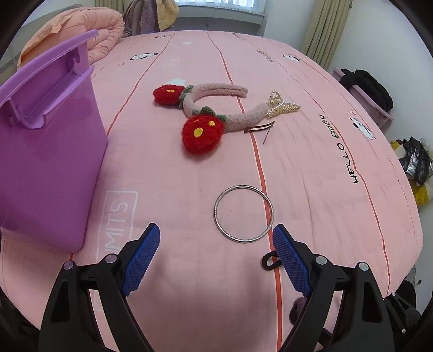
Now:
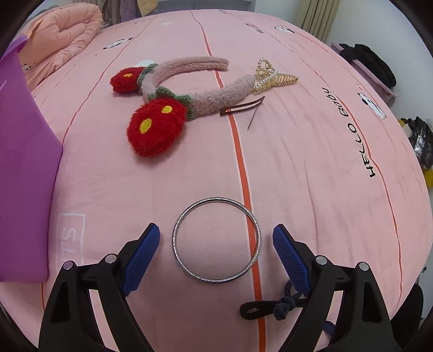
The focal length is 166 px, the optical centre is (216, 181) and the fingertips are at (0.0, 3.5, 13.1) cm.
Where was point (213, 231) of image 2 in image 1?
[242, 206]
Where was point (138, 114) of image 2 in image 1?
[191, 123]
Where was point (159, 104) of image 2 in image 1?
[206, 119]
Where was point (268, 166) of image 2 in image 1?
[276, 168]
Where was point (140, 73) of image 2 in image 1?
[182, 91]
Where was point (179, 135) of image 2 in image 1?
[218, 143]
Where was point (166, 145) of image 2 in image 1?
[210, 148]
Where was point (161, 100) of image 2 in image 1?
[207, 116]
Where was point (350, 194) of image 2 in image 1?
[335, 192]
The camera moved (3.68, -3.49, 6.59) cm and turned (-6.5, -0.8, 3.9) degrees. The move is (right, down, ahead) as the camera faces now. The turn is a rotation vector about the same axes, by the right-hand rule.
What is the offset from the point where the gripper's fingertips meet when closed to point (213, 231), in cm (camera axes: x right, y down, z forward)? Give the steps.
Same point in image 1: (242, 206)
Lens distortion: small
Corrected for the turn = (242, 206) rotated by (6.5, 0.8, -3.9) degrees = (245, 185)
Parallax in y = 185 - 231 = -46 px
Pixels from centre = 185 - 181 = 4 px
Depth = (focal length × move down - pixels from centre × move ahead) / parallax = (166 × (-3.49) - 4 × 6.59) / (-46) = (-579.34 - 26.36) / (-46) = -605.7 / (-46) = 13.2 cm
Right of the camera = (x - centre x) × depth / focal length = (213 - 216) × 13.2 / 166 = -0.2 cm
Down from the camera = (y - centre y) × depth / focal length = (231 - 181) × 13.2 / 166 = 4.0 cm
From the fingertips = (right, down, depth) - fingertips = (-0.2, 4.0, 13.2) - (0.0, 3.5, 13.1) = (-0.2, 0.5, 0.1) cm
Between the fingers? yes
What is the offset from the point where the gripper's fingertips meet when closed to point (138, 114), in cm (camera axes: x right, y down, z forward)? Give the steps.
Same point in image 1: (191, 123)
Lens distortion: too large to triangulate
Estimated depth ≈ 13.6 cm
Right of the camera ≈ -7.5 cm
Down from the camera ≈ -6.4 cm
From the fingertips = (right, down, depth) - fingertips = (-7.5, -6.4, 13.6) - (0.0, 3.5, 13.1) = (-7.5, -9.9, 0.5) cm
Between the fingers? no
